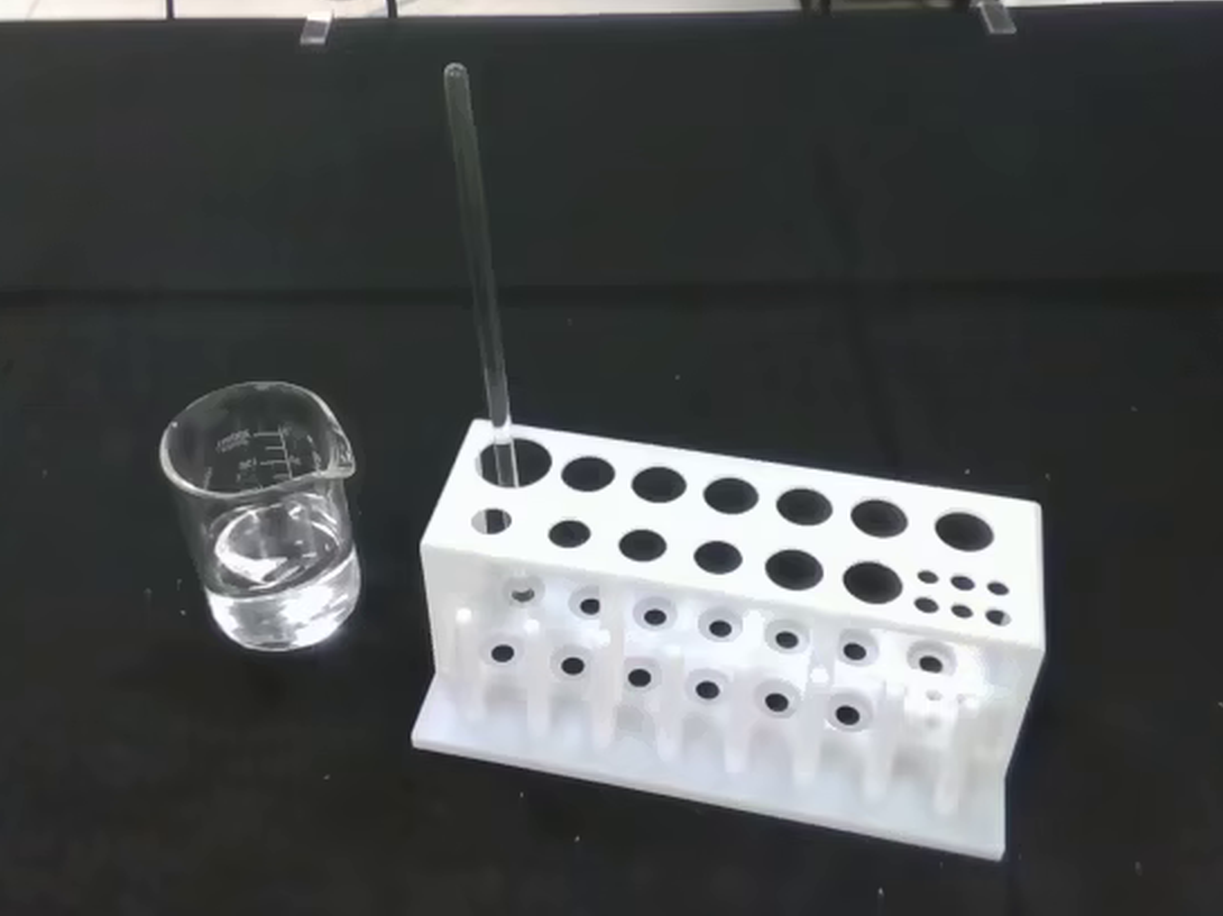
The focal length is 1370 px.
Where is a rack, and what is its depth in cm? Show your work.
Pixel: (746, 625)
Edge pixels: (424, 566), (1032, 685)
Apparent span = √((1032 − 424)² + (685 − 566)²) = 620 px
Real span ≈ 22.6 cm
Distance = focal length × real span / apparent span = 1370 × 22.6 / 620 = 49.9 cm
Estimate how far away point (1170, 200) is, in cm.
83.7
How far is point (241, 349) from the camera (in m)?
0.736
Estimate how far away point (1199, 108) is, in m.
0.919
